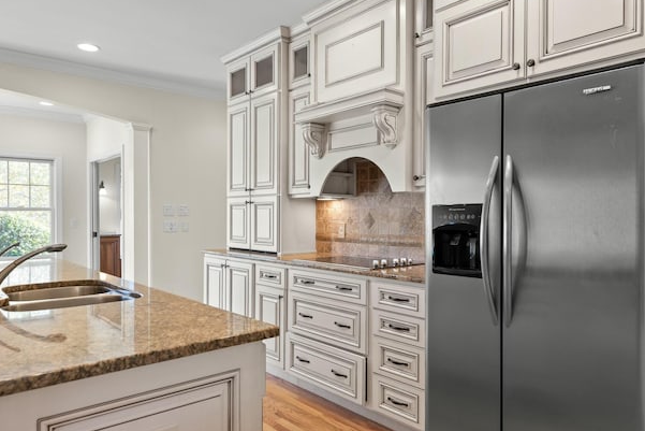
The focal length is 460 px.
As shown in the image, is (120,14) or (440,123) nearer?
(440,123)

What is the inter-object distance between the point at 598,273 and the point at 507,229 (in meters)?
0.34

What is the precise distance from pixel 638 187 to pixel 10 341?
1826 millimetres

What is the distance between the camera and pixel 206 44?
3.82 m

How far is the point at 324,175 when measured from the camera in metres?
3.24

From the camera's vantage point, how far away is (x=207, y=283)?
410cm

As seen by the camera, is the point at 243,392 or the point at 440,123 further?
the point at 440,123

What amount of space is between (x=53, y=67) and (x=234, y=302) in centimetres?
272

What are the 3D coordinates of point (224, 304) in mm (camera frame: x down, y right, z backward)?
(746, -817, -3856)

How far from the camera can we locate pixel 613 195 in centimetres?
150

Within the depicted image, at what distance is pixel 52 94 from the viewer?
419 centimetres

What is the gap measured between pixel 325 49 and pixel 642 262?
237cm

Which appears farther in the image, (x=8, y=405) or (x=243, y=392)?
(x=243, y=392)

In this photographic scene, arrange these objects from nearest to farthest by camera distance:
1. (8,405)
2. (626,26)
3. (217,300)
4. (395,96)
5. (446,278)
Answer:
(8,405)
(626,26)
(446,278)
(395,96)
(217,300)

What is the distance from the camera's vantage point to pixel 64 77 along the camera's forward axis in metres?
4.27

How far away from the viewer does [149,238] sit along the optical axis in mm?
4852

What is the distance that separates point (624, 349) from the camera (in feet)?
4.84

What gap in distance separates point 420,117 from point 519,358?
1.43 metres

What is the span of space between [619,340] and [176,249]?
172 inches

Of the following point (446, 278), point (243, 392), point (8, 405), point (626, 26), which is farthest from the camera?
point (446, 278)

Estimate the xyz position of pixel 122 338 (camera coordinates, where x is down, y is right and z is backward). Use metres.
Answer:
(0.30, -0.49, -1.14)

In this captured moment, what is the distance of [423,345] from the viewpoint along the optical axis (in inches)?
92.1

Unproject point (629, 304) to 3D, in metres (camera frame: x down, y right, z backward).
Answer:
(0.28, 0.98, -1.46)
